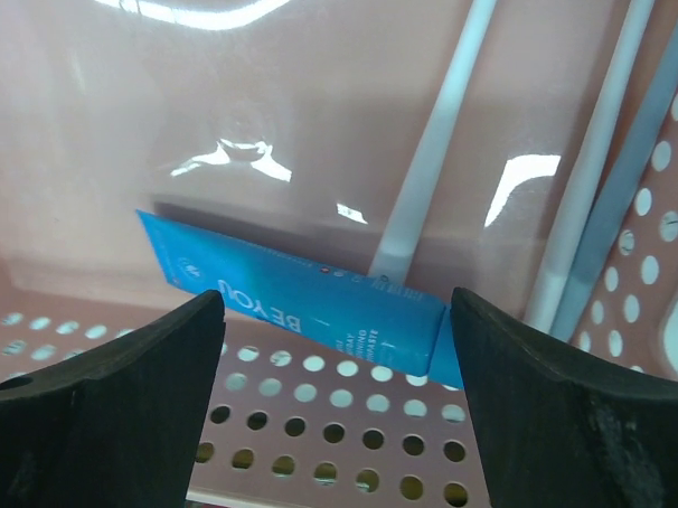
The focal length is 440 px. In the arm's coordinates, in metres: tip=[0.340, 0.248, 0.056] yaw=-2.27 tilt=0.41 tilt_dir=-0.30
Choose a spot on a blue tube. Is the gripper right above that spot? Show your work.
Blue tube: pixel (382, 322)
Where the gripper would land: (343, 282)
Error right in the image ≈ 0.015 m
Error up in the image ≈ -0.008 m
Image right, in the arm's axes = (cos(yaw), sin(yaw)) = (cos(-2.27), sin(-2.27)) = (-0.644, -0.765)
Image up, in the arm's axes = (-sin(yaw), cos(yaw)) = (0.765, -0.644)
Move = error right · image right + error up · image up = 0.015 · (-0.644, -0.765) + (-0.008) · (0.765, -0.644) = (-0.016, -0.006) m
Goal = tip + move = (0.340, 0.248) + (-0.016, -0.006) = (0.324, 0.242) m
Length of the move = √((-0.016)² + (-0.006)²) = 0.017 m
Lined up (within 0.02 m)? 0.017 < 0.02, so yes
